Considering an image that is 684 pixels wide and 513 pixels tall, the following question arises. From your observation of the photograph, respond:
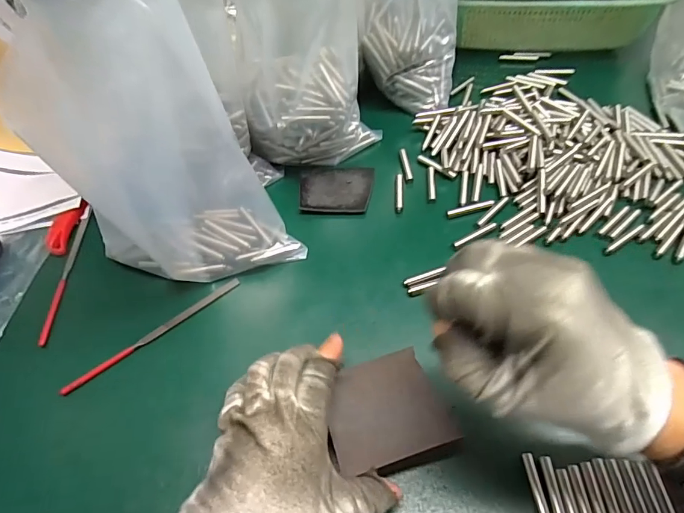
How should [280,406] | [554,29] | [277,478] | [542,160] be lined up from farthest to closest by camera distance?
[554,29] > [542,160] > [280,406] > [277,478]

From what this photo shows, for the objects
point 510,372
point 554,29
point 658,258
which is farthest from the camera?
point 554,29

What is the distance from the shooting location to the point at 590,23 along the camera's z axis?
1.776ft

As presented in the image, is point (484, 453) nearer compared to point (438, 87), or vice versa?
point (484, 453)

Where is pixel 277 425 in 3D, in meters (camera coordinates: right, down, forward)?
(-0.039, 0.102, 0.260)

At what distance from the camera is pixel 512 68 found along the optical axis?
1.957 feet

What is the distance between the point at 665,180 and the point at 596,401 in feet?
1.168

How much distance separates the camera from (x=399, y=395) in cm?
29.3

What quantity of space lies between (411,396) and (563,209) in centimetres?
24.6

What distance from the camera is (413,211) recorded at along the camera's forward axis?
0.426 meters

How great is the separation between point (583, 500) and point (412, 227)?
24.7 cm

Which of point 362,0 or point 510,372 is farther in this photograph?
point 362,0

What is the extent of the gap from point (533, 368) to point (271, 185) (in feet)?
1.128

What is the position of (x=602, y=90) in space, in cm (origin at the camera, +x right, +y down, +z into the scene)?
(38.3, -24.4, 63.2)

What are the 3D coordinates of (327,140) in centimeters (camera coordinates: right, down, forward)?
(-1.5, -11.8, 43.9)

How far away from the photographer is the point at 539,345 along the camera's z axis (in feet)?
0.593

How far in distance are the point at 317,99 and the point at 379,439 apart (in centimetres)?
30.6

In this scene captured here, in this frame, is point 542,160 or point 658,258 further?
point 542,160

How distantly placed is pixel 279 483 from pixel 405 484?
9.2cm

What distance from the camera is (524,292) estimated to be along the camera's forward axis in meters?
0.187

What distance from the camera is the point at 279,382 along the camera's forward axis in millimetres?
279

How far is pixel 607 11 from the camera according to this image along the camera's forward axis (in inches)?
20.80

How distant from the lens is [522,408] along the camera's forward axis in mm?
196
